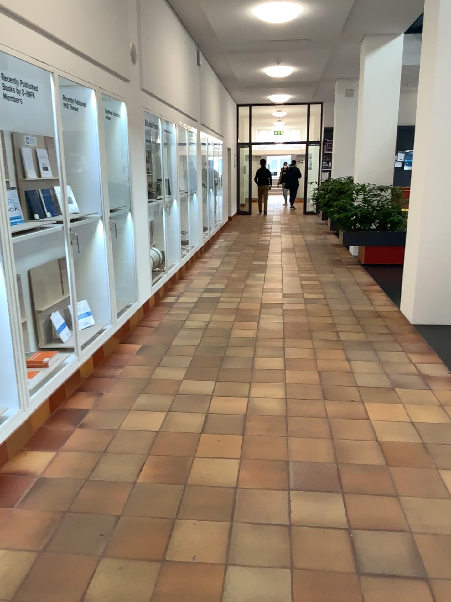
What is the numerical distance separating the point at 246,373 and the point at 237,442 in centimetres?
99

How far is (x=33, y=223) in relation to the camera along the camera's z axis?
319cm

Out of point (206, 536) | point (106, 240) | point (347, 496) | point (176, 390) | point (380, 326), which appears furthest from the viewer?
point (380, 326)

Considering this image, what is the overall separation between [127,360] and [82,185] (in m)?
1.47

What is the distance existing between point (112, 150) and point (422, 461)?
144 inches

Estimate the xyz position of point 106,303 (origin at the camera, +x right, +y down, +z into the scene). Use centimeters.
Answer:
(-107, 8, 449)

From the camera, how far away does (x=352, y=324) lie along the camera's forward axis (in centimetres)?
489

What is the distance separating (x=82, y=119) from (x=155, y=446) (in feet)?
8.75

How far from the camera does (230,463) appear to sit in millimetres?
2633

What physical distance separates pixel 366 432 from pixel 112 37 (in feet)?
12.2

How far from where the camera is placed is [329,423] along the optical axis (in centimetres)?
302

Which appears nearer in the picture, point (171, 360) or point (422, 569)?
point (422, 569)

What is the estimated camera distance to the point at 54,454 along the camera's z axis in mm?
2727

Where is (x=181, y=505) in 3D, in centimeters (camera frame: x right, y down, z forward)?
(-20, 97, 230)

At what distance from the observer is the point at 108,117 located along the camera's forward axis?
452 cm

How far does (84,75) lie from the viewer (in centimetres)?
361

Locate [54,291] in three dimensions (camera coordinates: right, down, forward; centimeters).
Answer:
(-130, -2, 380)

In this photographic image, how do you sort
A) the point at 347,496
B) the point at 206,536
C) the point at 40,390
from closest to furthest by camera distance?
the point at 206,536, the point at 347,496, the point at 40,390

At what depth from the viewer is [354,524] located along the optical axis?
2.16 meters

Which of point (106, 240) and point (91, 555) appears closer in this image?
point (91, 555)

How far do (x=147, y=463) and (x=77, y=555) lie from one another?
0.67 metres

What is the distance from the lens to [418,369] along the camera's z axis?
3805 millimetres
